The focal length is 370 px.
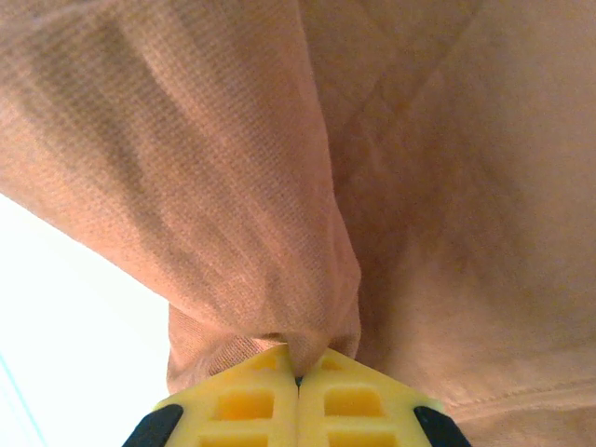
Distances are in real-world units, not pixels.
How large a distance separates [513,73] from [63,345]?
10.66 inches

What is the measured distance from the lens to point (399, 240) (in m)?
0.128

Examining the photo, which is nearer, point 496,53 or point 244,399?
point 244,399

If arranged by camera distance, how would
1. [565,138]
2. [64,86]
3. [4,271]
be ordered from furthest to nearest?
[4,271] → [565,138] → [64,86]

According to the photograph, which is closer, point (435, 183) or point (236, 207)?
point (236, 207)

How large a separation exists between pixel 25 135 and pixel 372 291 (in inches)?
4.38

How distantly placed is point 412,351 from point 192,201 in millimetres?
101

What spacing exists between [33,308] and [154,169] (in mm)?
222

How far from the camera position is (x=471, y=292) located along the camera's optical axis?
0.404 ft

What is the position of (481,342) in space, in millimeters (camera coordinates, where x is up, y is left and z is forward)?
(-39, -63, 125)

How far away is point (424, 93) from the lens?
0.119 metres

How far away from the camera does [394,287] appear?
0.132 m

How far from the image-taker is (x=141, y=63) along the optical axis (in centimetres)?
6.3

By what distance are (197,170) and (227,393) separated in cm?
4.2

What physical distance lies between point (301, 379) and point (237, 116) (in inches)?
2.10

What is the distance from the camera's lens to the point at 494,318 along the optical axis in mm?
122

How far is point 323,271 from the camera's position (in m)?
0.081

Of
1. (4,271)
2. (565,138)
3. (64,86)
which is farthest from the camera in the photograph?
(4,271)

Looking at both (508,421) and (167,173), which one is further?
(508,421)

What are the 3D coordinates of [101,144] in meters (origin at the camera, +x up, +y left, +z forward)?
(0.015, 0.036, 0.066)

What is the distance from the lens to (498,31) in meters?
0.110

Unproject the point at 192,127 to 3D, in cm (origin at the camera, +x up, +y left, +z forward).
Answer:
(1.9, 2.0, 6.8)

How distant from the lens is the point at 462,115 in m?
0.117
